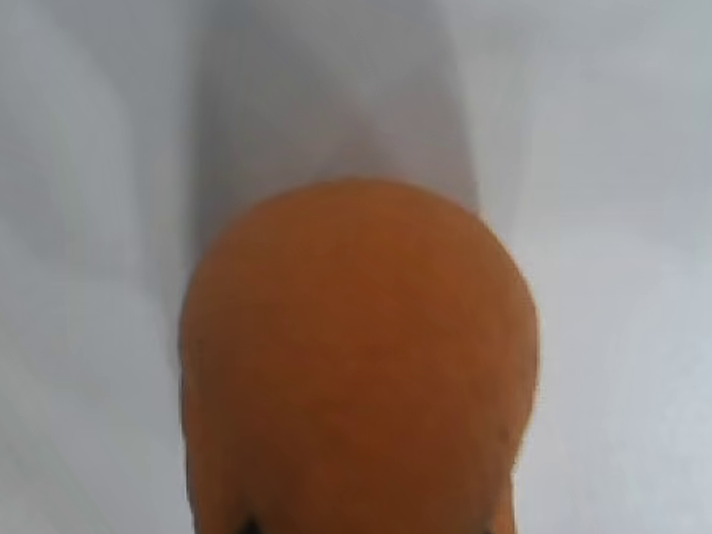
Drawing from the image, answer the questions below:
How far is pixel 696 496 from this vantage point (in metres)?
0.15

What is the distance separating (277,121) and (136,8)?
2.7 centimetres

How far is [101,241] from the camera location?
0.15 metres

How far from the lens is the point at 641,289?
13.4cm

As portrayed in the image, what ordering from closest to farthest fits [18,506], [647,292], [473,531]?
[473,531], [647,292], [18,506]

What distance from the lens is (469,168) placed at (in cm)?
12.8

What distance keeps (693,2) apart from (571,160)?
1.07 inches

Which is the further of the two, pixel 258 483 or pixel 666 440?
pixel 666 440

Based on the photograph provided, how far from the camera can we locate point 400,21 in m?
0.12

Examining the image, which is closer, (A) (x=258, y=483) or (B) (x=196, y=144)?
(A) (x=258, y=483)

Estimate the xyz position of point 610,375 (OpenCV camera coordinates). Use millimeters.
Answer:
(46, 19, 142)

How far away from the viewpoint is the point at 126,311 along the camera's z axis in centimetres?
15.5

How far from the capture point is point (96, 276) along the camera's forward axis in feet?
0.50

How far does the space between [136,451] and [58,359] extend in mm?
27

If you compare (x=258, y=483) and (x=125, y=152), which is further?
(x=125, y=152)

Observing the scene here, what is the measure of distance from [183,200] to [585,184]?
67 millimetres

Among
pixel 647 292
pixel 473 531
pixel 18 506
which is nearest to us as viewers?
pixel 473 531

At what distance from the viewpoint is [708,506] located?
15.5 centimetres

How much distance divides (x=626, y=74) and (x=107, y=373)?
112mm

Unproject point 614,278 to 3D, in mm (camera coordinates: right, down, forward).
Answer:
(43, 2, 133)

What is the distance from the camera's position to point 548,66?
0.12m

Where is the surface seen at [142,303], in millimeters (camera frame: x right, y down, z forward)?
(-40, 7, 153)
